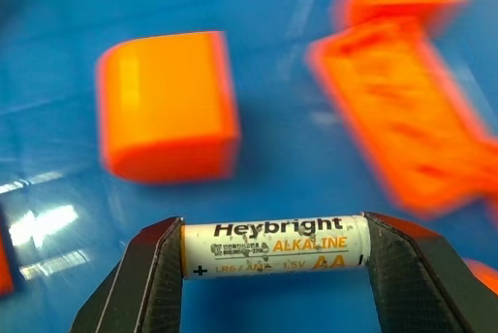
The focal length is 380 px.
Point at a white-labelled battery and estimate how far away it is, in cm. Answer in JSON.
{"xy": [298, 245], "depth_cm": 9.6}
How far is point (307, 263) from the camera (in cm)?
9.6
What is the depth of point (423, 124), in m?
0.12
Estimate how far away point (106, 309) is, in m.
0.07
